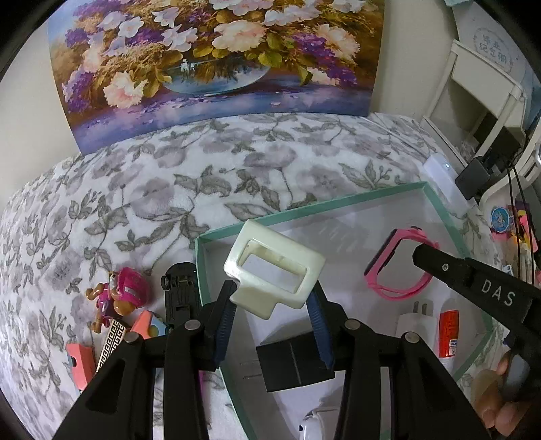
For this image, is the spot at pixel 372,292 less than 110 mm away from the camera? Return a boolean.
False
How far from the camera would you say the spot at pixel 219,136 is? (in mm)
281
The spot at pixel 254,407 is how far from the camera? (in mm)
127
how about the spot at pixel 184,342, is it farther than 100 mm from the camera
Return a boolean.
False
From the camera's point of view, how much farther is the spot at pixel 324,82 than the spot at pixel 278,193? (in mm)
47
Tell me the distance from the viewpoint to the spot at pixel 183,183. (in mm)
233
Tell me the distance between the spot at pixel 324,82 and the spot at pixel 278,193. (in mm)
232
Now find how far the spot at pixel 219,136 is from the spot at pixel 183,183. (in mm)
102
